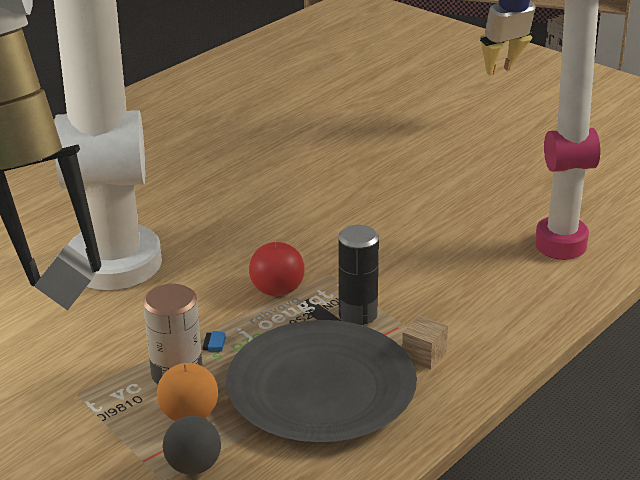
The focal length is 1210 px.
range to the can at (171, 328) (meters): 1.47
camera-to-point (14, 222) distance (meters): 1.21
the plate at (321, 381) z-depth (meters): 1.53
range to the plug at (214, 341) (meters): 1.60
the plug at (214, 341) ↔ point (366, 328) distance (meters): 0.20
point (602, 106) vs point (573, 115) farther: point (602, 106)
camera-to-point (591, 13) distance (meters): 1.60
